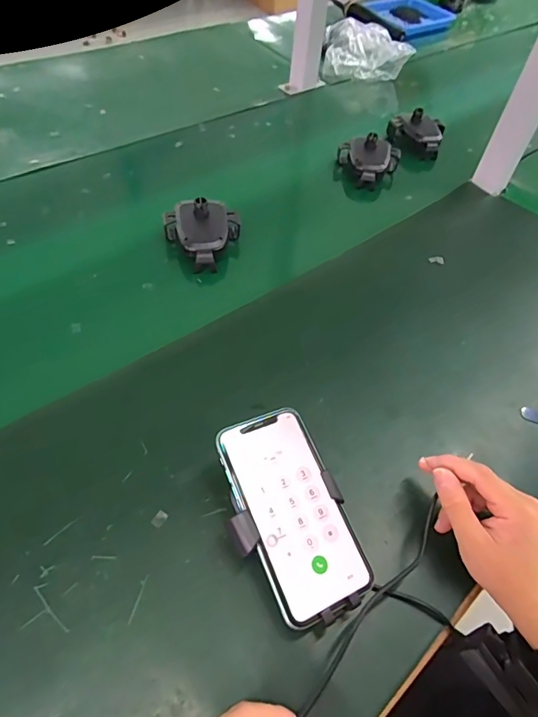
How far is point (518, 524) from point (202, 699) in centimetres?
24.5

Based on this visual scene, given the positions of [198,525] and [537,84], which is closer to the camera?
[198,525]

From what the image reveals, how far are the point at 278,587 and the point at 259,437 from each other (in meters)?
0.108

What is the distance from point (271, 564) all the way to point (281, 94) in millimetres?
815

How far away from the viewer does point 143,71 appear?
82.1 centimetres

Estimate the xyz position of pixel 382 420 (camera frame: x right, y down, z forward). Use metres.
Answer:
(0.111, 0.061, 0.436)

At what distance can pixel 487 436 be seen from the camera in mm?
431

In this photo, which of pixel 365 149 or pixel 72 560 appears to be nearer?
pixel 72 560

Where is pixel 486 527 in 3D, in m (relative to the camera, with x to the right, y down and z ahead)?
(0.159, 0.123, 0.326)

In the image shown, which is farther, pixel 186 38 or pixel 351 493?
pixel 186 38

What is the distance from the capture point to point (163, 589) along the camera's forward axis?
330 millimetres

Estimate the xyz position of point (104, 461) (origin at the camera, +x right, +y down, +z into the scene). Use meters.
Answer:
(-0.143, 0.090, 0.386)

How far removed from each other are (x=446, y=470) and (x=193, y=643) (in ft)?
0.733

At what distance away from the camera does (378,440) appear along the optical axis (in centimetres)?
42.1

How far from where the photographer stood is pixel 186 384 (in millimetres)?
436

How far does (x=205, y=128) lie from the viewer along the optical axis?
2.391 feet

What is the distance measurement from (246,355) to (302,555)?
0.672ft

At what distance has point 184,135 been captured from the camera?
708 millimetres

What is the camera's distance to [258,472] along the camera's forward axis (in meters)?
0.345

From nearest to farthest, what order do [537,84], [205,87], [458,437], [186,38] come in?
[458,437] → [537,84] → [205,87] → [186,38]

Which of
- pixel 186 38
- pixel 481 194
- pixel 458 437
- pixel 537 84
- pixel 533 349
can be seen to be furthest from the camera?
pixel 186 38

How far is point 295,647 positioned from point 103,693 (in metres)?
0.131

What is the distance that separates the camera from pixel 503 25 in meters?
1.106
